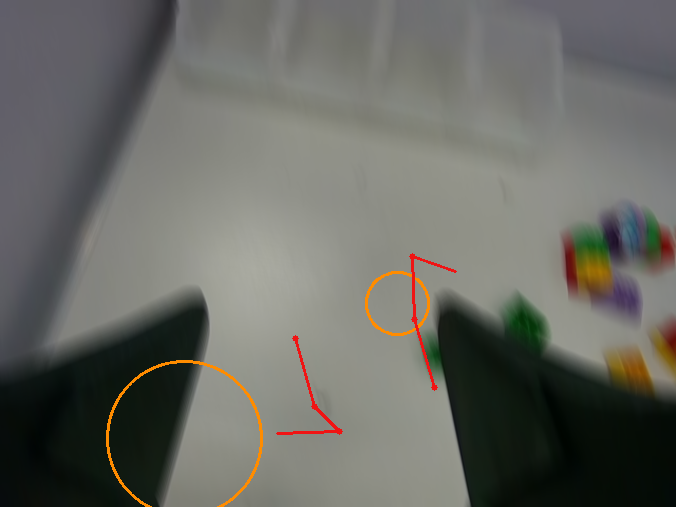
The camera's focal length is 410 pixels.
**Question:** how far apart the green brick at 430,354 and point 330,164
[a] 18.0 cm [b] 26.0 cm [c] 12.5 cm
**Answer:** [b]

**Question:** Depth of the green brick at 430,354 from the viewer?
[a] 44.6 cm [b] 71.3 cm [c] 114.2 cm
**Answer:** [a]

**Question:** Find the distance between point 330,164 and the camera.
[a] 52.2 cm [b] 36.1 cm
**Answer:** [a]

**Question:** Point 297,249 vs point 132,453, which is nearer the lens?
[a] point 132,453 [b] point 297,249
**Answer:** [a]

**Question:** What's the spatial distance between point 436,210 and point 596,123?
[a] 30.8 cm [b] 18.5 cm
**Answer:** [a]

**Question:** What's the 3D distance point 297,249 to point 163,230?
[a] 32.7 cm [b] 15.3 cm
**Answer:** [b]

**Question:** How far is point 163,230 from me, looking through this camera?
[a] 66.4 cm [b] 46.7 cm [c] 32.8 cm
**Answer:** [b]

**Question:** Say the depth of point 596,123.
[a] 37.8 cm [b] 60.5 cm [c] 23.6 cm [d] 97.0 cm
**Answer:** [b]

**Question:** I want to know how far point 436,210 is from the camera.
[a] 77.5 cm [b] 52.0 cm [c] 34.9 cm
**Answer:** [b]

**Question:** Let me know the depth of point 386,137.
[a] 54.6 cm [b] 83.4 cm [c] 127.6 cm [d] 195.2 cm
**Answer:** [a]

